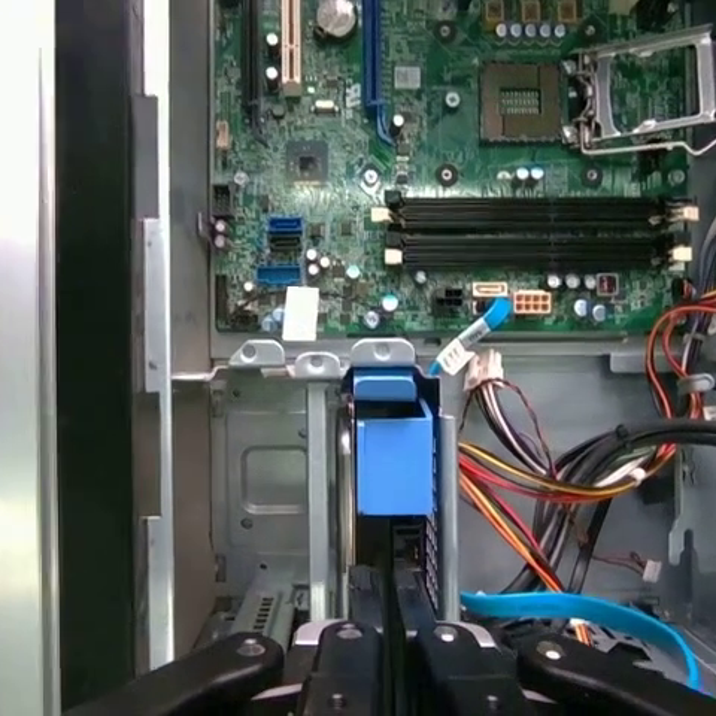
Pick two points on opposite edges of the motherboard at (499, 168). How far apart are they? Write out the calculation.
Physical size ≈ 24.3 cm
Endpoints: (214, 168), (686, 168)
Apparent size = 686 - 214 = 472 px
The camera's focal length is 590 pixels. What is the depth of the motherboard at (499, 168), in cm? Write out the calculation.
Distance from the camera = focal length · physical size / apparent size = 590 · 24.3 / 472 = 30.4 cm
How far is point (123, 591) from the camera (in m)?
0.145
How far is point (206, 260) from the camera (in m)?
0.299
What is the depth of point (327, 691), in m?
0.089
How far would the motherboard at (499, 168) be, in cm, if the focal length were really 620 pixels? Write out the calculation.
Distance from the camera = focal length · physical size / apparent size = 620 · 24.3 / 472 = 31.9 cm
